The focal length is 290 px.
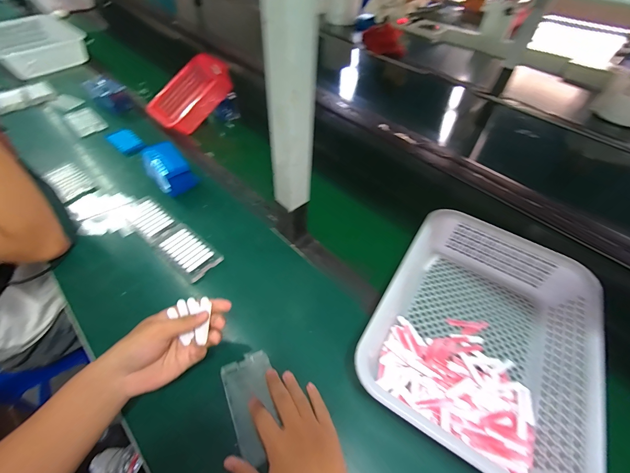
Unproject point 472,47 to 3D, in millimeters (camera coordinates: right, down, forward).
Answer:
(742, -886, 1368)

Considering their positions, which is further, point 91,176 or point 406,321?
point 91,176

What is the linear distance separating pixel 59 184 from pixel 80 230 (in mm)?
165

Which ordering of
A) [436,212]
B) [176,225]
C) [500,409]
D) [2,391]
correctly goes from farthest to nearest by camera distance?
[2,391], [176,225], [436,212], [500,409]

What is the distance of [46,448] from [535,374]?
61.0 cm

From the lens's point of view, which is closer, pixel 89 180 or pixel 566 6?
pixel 89 180

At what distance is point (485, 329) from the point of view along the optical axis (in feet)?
1.549

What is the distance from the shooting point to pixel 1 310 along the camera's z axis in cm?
57.5

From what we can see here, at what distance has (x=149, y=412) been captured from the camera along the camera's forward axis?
402 mm

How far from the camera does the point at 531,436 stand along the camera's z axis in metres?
0.368

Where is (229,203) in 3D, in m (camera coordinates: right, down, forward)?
(-0.185, -0.072, 0.630)

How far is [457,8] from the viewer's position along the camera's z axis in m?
1.605

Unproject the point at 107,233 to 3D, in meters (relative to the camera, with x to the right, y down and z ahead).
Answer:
(-0.409, -0.007, 0.577)

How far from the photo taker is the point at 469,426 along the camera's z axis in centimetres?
37.2

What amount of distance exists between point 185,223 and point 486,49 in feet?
5.072

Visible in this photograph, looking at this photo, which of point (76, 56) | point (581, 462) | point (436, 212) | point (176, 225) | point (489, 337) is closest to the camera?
point (581, 462)

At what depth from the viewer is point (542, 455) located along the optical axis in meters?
0.348

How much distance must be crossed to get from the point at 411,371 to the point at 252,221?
39.1 centimetres

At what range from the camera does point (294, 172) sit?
43.2 cm

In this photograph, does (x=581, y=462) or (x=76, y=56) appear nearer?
(x=581, y=462)

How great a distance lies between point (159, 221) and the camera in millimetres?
585

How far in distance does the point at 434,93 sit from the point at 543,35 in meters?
0.712

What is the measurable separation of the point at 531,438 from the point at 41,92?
55.59 inches
